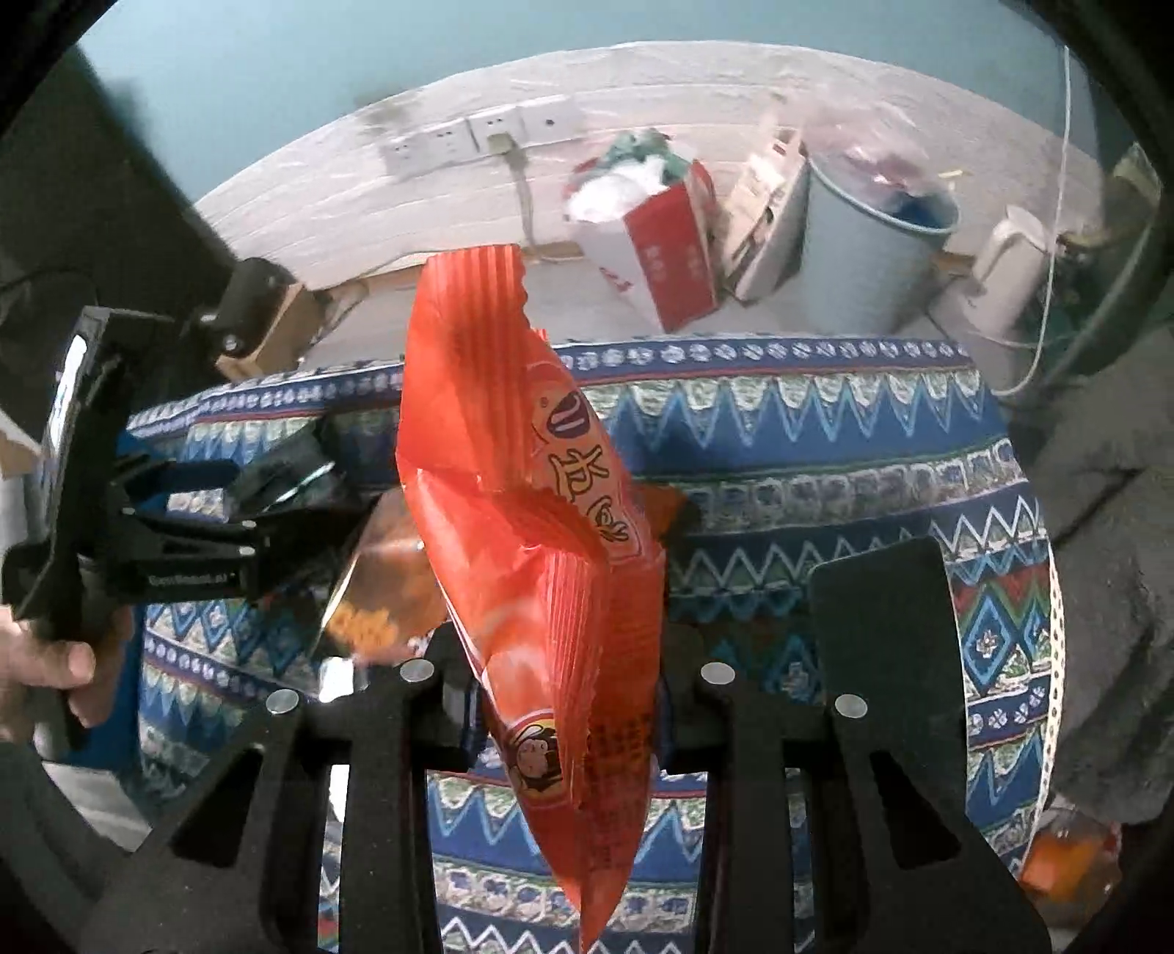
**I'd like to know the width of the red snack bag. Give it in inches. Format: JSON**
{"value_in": 1.6}

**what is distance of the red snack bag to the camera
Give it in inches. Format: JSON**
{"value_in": 3.1}

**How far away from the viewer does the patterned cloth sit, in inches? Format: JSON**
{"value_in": 8.0}

